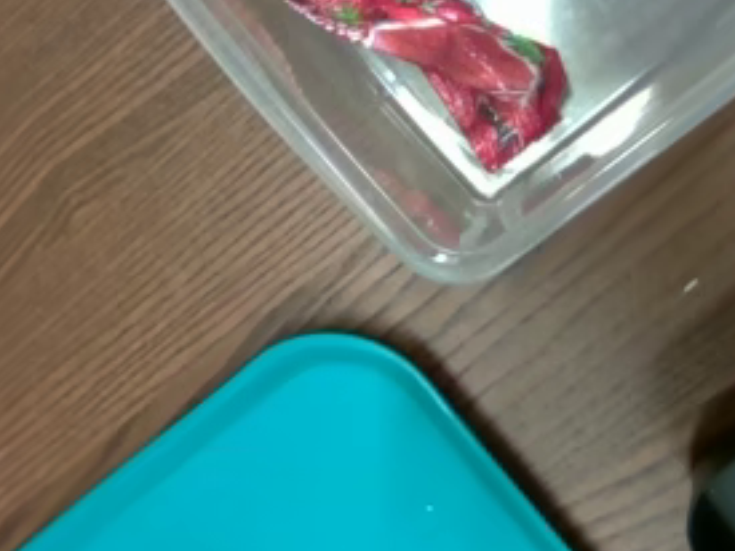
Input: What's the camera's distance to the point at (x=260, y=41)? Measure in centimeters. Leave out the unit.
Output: 23.7
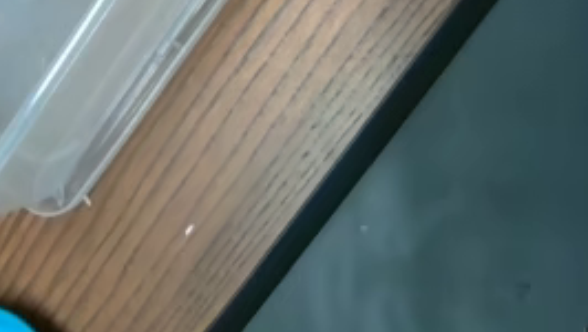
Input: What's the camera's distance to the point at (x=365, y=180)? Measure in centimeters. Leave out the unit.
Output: 33.1
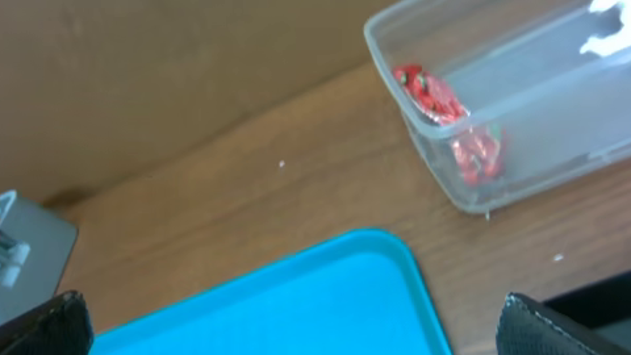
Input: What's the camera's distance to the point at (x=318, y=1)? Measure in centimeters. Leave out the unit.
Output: 49.5
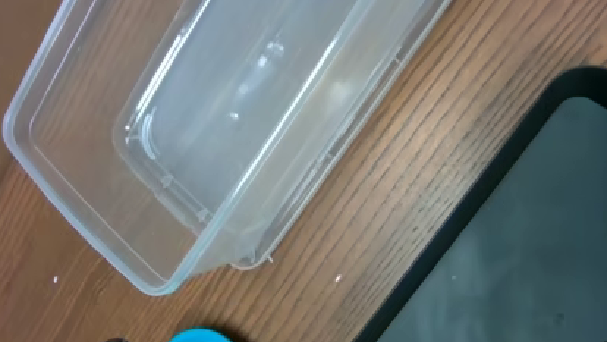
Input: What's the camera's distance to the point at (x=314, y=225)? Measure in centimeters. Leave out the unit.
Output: 36.5
